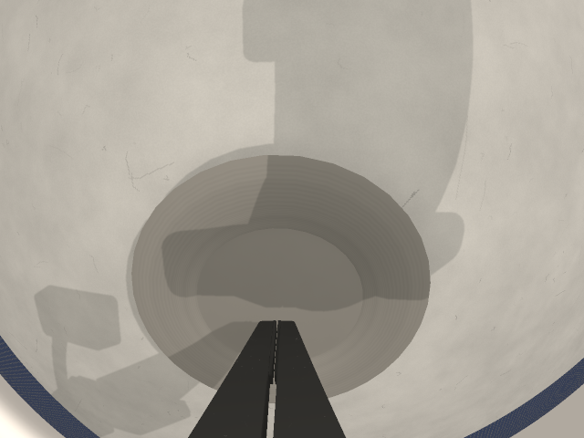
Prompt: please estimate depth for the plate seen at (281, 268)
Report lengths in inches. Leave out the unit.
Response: 6

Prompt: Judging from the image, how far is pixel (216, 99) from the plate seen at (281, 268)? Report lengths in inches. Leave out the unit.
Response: 4

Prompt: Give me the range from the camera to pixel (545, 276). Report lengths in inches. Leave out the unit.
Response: 6

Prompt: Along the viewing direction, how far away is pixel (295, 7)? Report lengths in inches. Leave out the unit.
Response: 4

